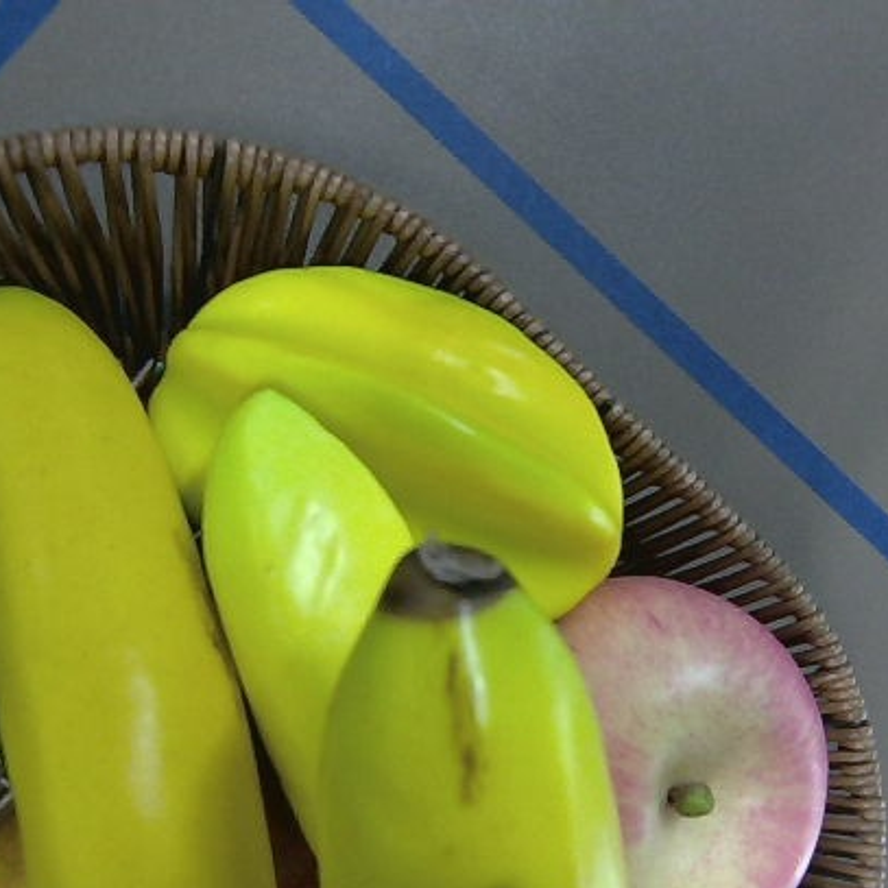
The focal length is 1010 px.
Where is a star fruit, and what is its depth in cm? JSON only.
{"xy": [391, 415], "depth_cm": 19.6}
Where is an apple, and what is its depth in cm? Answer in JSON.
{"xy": [703, 762], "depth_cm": 20.5}
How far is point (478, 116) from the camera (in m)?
0.265
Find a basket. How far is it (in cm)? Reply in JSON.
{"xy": [258, 184], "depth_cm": 21.9}
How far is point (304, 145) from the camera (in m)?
0.256
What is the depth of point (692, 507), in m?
0.241
